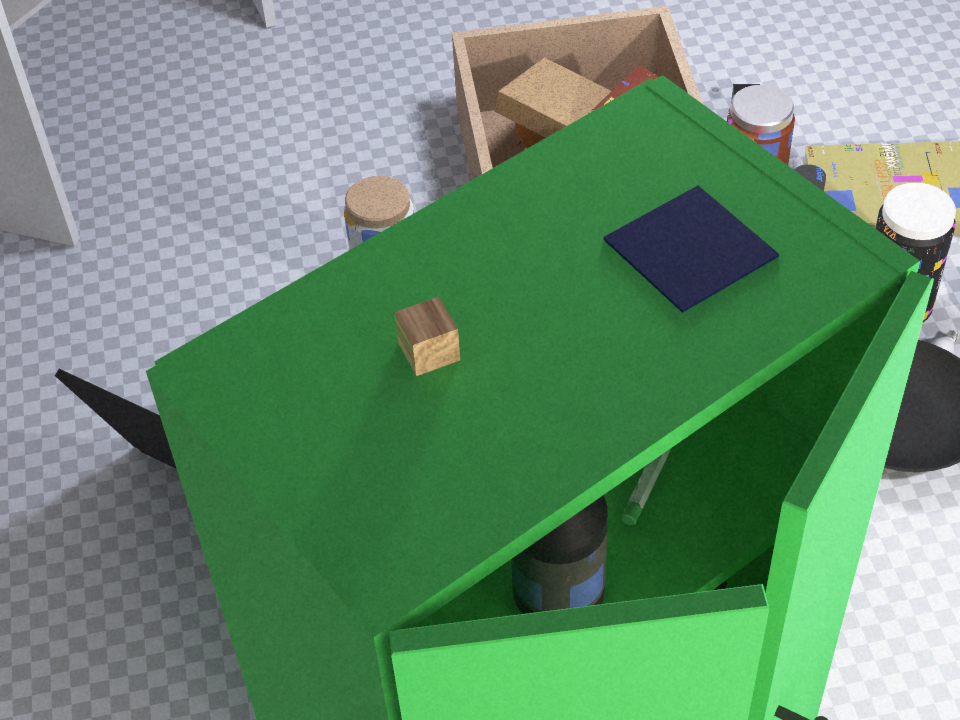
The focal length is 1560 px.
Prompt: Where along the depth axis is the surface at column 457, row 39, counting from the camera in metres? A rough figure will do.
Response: Approximately 1.8 meters.

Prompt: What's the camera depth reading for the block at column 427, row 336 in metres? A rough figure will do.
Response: Approximately 0.9 meters.

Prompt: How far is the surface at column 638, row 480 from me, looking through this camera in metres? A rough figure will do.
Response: Approximately 1.1 meters.

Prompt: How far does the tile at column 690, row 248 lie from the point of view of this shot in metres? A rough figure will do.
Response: Approximately 0.9 meters.

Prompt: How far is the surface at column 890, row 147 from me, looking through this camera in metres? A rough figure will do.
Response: Approximately 1.8 meters.

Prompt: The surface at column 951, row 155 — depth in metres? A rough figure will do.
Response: Approximately 1.8 meters.

